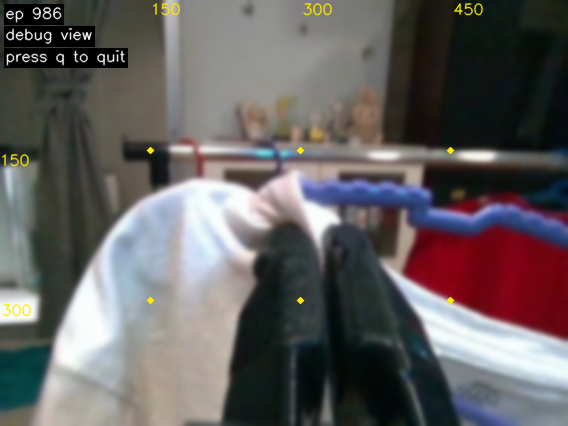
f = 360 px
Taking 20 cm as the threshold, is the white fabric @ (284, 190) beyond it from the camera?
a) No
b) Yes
a) No
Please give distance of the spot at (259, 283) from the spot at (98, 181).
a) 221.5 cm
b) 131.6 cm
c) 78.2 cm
b) 131.6 cm
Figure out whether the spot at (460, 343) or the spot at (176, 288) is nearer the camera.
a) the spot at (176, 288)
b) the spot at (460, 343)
a) the spot at (176, 288)
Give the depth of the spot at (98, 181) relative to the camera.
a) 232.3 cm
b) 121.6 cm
b) 121.6 cm
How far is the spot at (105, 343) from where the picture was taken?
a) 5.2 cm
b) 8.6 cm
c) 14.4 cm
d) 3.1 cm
c) 14.4 cm
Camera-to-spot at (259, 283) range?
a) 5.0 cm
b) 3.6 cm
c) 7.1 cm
c) 7.1 cm
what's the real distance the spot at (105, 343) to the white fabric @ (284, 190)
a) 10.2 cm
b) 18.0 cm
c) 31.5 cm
a) 10.2 cm
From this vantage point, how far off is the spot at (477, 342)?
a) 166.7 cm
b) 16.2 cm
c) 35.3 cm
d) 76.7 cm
b) 16.2 cm
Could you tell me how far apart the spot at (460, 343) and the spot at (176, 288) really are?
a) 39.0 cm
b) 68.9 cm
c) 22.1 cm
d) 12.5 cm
d) 12.5 cm
